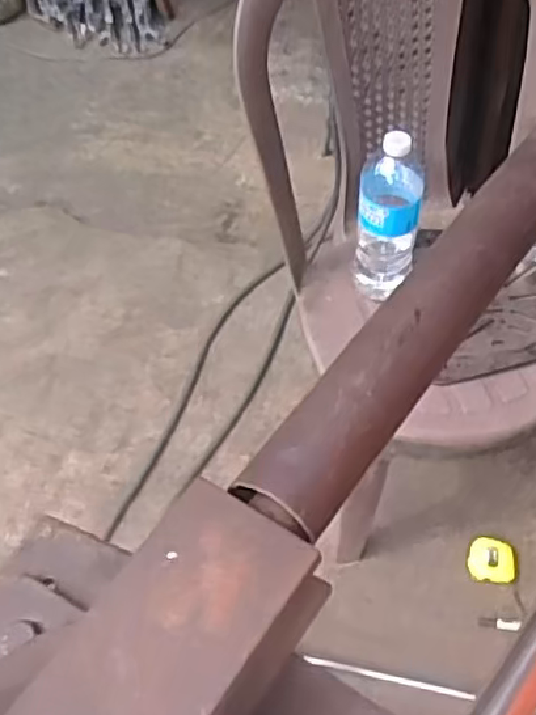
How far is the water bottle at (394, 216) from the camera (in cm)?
100.6
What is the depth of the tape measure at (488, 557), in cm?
129.3
